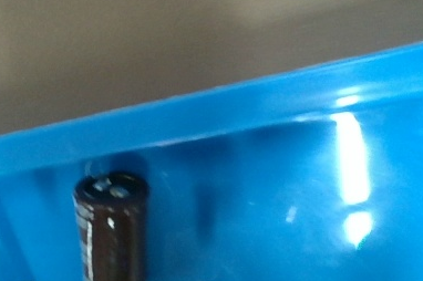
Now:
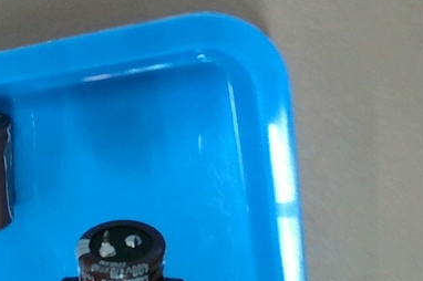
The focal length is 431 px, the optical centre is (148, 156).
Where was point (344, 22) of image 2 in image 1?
out of view
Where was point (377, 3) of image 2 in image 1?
out of view
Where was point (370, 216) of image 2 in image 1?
out of view
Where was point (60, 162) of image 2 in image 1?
[210, 233]
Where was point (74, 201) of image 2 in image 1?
out of view
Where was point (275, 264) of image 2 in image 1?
out of view
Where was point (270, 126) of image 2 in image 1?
out of view
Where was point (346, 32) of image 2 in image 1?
out of view
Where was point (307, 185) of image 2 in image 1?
out of view
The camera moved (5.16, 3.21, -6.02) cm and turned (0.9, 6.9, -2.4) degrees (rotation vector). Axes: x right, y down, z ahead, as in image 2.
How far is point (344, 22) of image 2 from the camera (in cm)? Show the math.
In image 1: out of view, so can't triangulate
Depth ≈ 19.5 cm
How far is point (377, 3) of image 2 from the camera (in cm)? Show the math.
In image 1: out of view, so can't triangulate
Depth ≈ 19.0 cm
